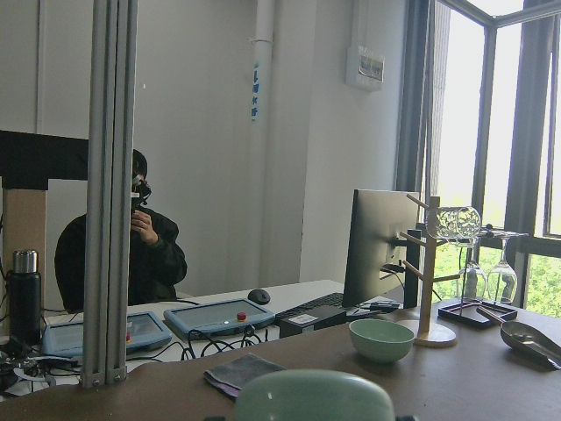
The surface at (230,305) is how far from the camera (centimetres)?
~136.5 centimetres

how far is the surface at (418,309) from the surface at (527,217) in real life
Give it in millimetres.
~1778 millimetres

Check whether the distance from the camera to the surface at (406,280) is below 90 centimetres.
no

